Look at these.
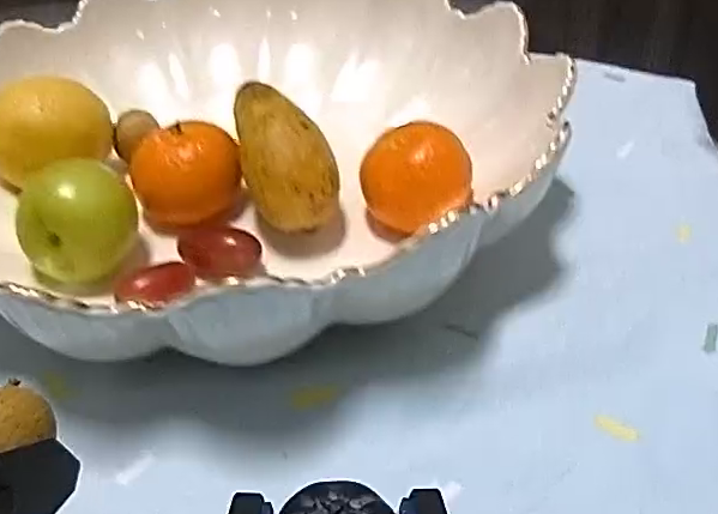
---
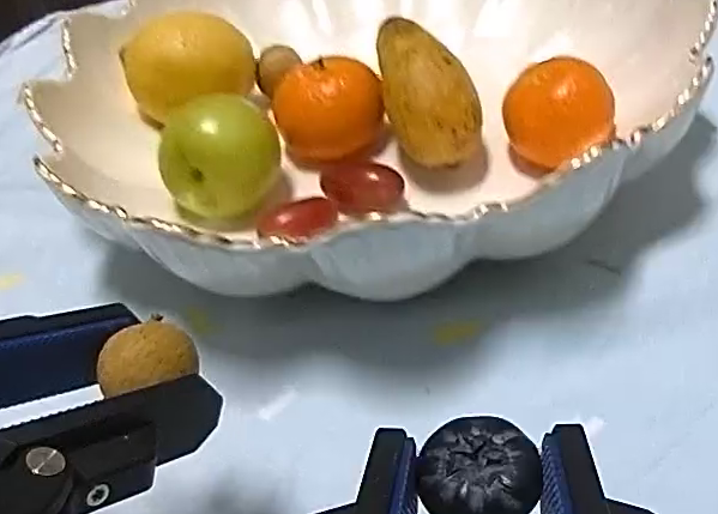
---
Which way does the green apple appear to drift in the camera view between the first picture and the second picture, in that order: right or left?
Right.

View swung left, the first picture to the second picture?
Yes.

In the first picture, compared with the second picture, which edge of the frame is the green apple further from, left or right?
Right.

